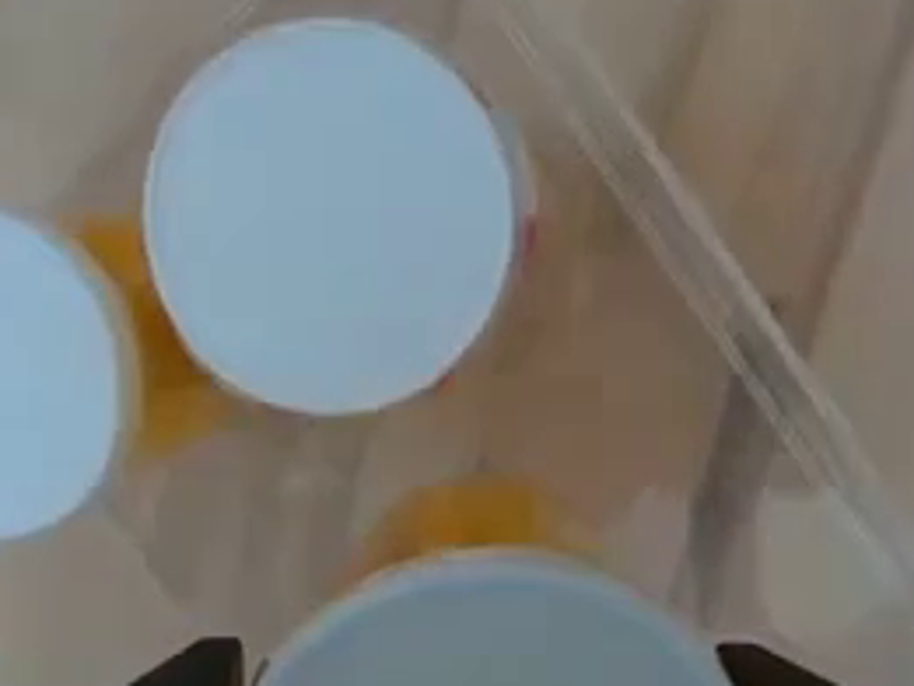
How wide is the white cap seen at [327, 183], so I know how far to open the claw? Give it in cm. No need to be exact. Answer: 4 cm
